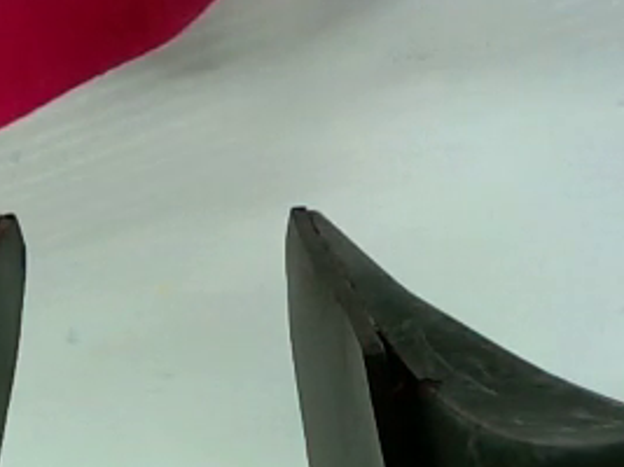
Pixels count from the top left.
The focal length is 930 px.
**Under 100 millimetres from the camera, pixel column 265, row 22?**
Nope.

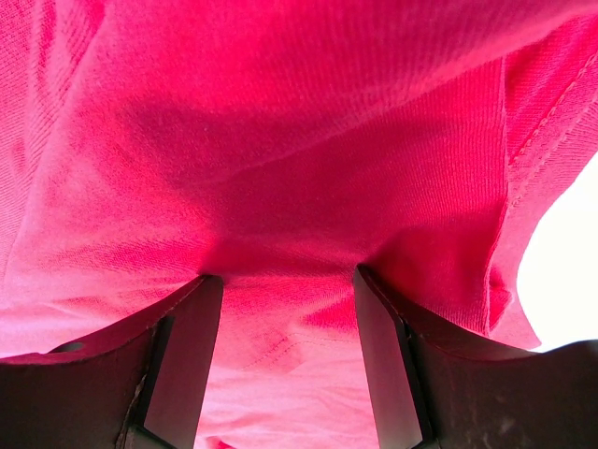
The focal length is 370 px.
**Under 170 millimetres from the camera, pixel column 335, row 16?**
Yep.

